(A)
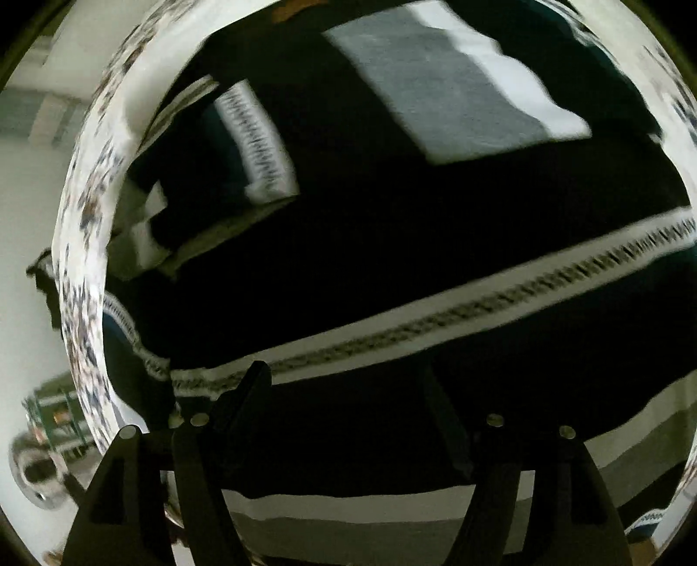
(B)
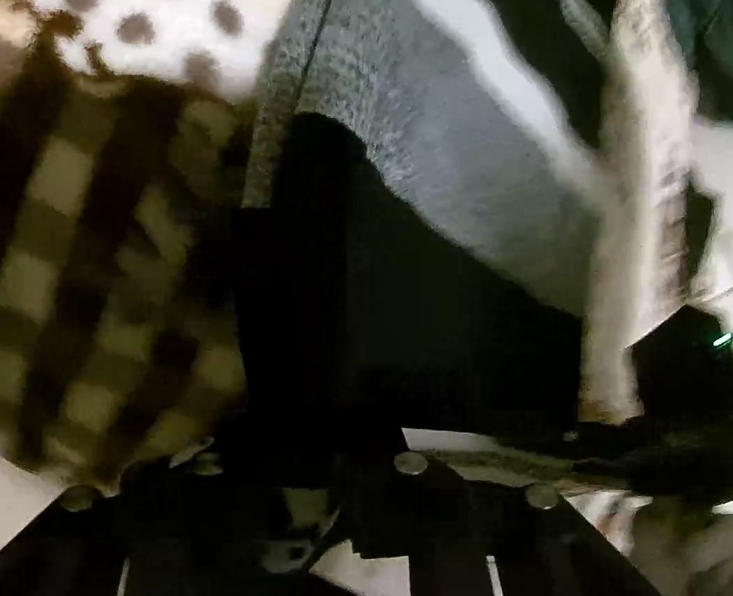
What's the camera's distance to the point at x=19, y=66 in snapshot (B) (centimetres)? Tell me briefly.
5.9 centimeters, roughly.
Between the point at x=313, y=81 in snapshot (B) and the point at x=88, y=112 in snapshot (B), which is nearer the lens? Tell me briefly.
Closer: the point at x=88, y=112 in snapshot (B)
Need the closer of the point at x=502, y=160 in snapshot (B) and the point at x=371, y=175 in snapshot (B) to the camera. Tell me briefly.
The point at x=371, y=175 in snapshot (B) is closer.
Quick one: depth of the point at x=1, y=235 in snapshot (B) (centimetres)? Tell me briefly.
6.7 centimeters, roughly.
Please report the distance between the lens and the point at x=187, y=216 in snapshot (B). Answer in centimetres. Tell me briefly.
9.6 centimeters or so.
